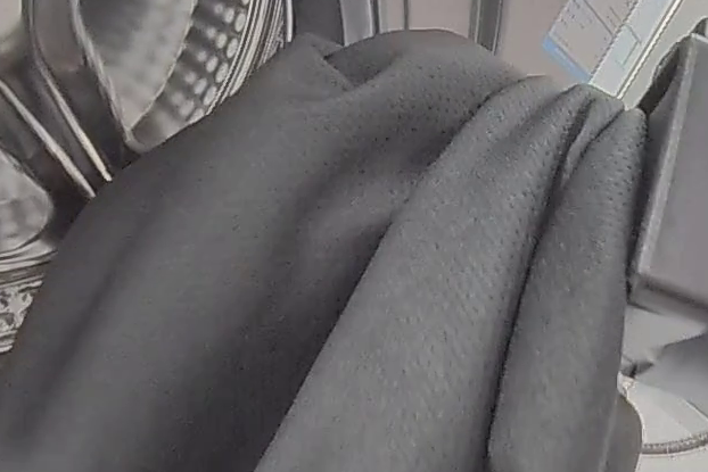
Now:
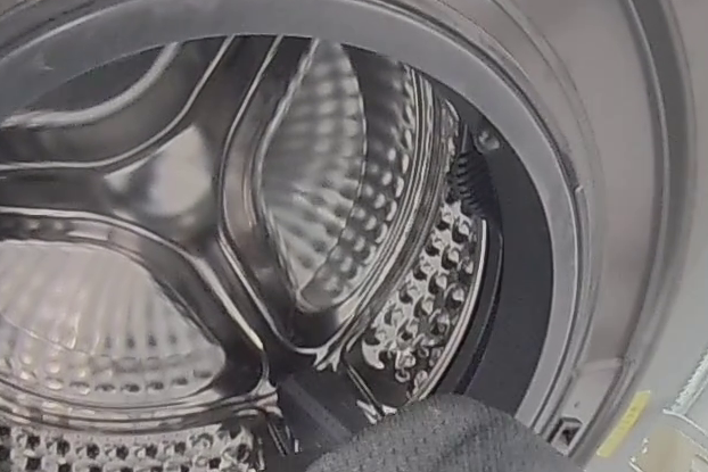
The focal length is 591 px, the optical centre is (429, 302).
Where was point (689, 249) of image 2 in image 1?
[511, 28]
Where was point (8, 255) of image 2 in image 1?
out of view
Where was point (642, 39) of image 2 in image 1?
out of view
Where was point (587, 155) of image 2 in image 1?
out of view
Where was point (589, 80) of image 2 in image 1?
out of view
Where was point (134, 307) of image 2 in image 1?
out of view
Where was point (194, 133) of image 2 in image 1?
out of view
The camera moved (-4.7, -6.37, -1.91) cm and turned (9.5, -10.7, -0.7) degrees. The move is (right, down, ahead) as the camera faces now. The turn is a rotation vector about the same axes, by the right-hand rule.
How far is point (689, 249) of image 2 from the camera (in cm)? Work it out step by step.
Match in image 1: (511, 28)
Lens distortion: too large to triangulate
Depth: about 31.7 cm
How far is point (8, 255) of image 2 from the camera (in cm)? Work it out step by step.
Match in image 1: out of view, so can't triangulate
Depth: about 40.3 cm
